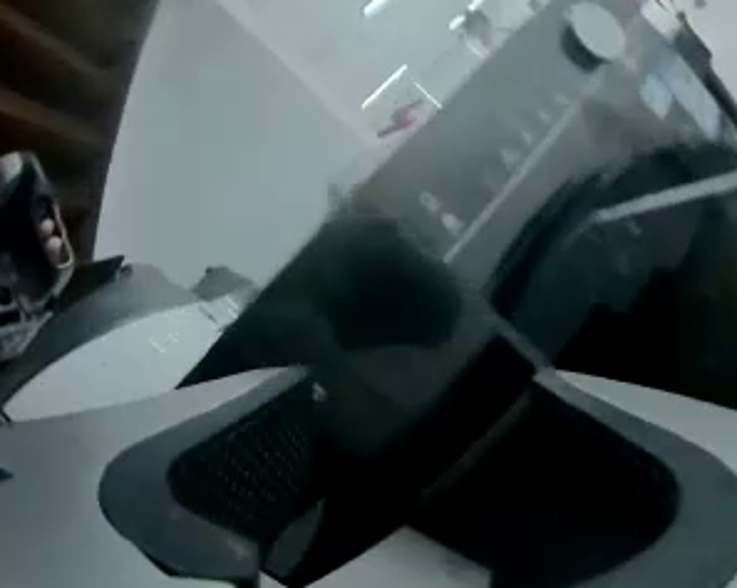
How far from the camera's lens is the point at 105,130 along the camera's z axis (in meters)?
1.53

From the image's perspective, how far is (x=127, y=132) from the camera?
156.8cm

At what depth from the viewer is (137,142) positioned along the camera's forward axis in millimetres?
1586

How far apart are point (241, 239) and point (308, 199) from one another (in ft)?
1.20

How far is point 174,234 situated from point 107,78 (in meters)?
0.79

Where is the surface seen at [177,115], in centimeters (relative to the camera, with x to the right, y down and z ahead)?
(-94.9, -79.2, 159.5)

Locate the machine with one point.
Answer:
(636, 169)

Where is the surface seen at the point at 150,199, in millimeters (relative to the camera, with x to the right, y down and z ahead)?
(-1038, -387, 1650)

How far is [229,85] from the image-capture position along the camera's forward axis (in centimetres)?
161.2

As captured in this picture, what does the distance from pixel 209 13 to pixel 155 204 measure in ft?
3.31

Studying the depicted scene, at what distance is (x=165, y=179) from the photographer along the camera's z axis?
1.64m

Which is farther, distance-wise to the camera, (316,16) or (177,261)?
(316,16)

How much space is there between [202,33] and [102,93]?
569 millimetres

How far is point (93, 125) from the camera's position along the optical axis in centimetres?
148.7

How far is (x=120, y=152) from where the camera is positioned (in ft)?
5.19

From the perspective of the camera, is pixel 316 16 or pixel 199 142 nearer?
pixel 199 142

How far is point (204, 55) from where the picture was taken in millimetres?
1566
